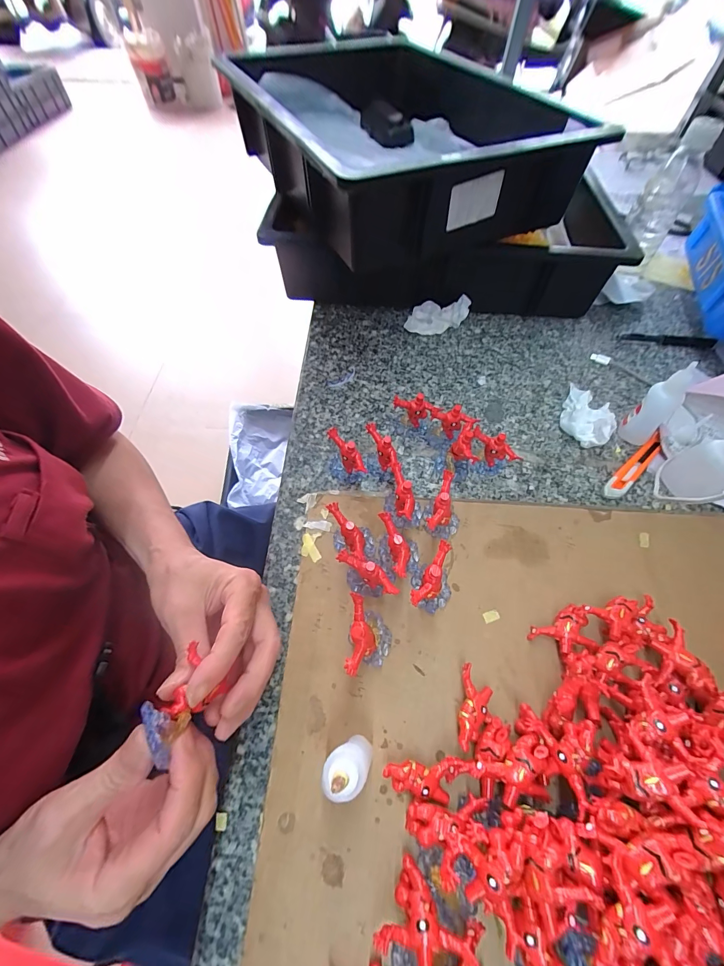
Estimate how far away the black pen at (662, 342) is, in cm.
48.0
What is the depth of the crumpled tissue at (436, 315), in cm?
48.0
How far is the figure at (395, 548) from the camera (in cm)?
28.1
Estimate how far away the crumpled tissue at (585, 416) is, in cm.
39.6
